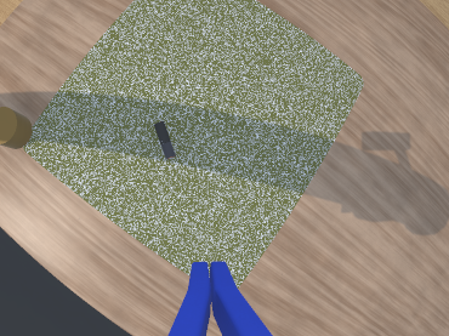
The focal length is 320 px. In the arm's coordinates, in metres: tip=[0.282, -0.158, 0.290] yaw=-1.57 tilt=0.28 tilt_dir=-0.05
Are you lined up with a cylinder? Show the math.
Cylinder: pixel (8, 128)
Going straight down, the gripper lands at: (189, 219)
Gap right in the image ~ -0.244 m
Gap up in the image ~ 0.119 m
Image right, in the arm's axes = (cos(yaw), sin(yaw)) = (cos(-1.57), sin(-1.57)) = (0.001, -1.000)
Image up, in the arm's axes = (-sin(yaw), cos(yaw)) = (1.000, 0.001)
Move = gap right * image right + gap up * image up = -0.244 * (0.001, -1.000) + 0.119 * (1.000, 0.001) = (0.119, 0.244) m
Target = tip + move = (0.282, -0.158) + (0.119, 0.244) = (0.401, 0.086) m
Distance to move = sqrt(0.119**2 + 0.244**2) = 0.271 m
Lined up (within 0.02 m)? 0.271 >= 0.02, so no
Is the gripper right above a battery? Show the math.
Battery: pixel (164, 139)
Going straight down, the gripper lands at: (189, 219)
Gap right in the image ~ -0.034 m
Gap up in the image ~ 0.105 m
Image right, in the arm's axes = (cos(yaw), sin(yaw)) = (cos(-1.57), sin(-1.57)) = (0.001, -1.000)
Image up, in the arm's axes = (-sin(yaw), cos(yaw)) = (1.000, 0.001)
Move = gap right * image right + gap up * image up = -0.034 * (0.001, -1.000) + 0.105 * (1.000, 0.001) = (0.105, 0.034) m
Target = tip + move = (0.282, -0.158) + (0.105, 0.034) = (0.387, -0.124) m
Distance to move = sqrt(0.105**2 + 0.034**2) = 0.110 m
Lined up (within 0.02 m)? 0.110 >= 0.02, so no
